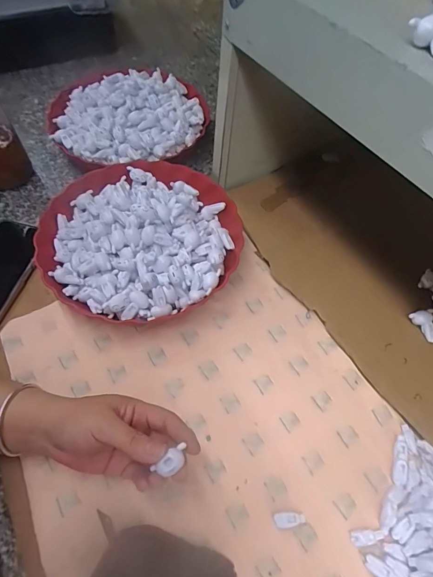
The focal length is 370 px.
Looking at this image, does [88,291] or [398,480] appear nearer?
[398,480]

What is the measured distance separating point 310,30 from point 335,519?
16.84 inches

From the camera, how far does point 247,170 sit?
1.749 feet

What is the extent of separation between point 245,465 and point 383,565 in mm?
142

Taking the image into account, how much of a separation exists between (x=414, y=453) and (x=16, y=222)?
543mm

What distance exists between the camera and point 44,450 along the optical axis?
0.32m

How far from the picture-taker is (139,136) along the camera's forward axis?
518mm

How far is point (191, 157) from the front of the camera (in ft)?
1.87

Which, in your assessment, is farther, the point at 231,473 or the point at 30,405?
the point at 231,473

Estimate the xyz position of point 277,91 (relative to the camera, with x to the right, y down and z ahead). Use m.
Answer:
(0.070, -0.227, 0.424)

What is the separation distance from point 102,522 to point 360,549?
0.23 m

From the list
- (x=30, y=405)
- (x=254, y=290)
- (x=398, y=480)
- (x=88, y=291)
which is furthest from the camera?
(x=254, y=290)

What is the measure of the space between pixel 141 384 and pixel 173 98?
43.4 centimetres

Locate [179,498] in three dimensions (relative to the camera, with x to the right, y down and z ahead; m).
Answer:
(-0.035, 0.197, 0.346)

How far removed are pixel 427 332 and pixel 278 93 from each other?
1.073 ft

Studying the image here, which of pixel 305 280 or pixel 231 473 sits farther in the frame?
pixel 305 280

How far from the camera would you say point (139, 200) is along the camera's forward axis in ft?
1.47

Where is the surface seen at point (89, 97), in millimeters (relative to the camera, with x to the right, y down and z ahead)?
(-186, -281, 539)

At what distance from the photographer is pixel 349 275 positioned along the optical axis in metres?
0.48

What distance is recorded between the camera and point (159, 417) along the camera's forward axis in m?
0.32

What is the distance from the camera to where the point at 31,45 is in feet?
2.35

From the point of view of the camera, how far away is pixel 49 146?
57.1 centimetres

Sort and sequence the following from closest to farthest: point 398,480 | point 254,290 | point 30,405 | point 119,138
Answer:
point 30,405, point 398,480, point 254,290, point 119,138
